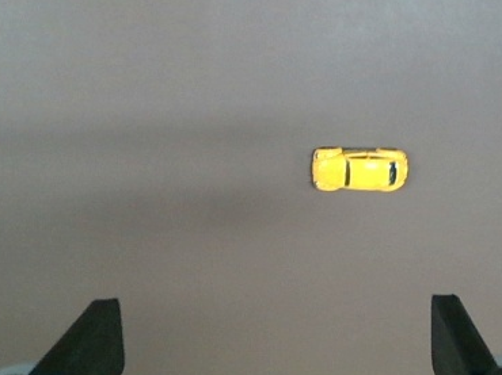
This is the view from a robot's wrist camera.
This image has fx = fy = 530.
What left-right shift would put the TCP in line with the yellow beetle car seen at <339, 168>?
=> Right 4.3 centimeters
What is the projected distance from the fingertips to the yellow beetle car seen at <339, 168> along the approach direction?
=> 40.8 centimeters
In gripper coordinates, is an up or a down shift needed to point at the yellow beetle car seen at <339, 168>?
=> Down
